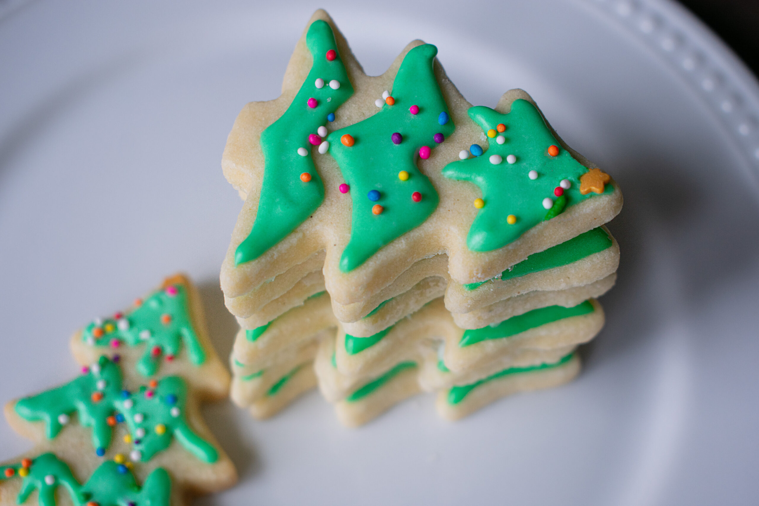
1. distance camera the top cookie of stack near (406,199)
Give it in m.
0.21
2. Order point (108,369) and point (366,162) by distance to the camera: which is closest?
point (366,162)
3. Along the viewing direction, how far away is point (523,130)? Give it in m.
0.22
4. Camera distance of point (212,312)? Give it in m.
0.28
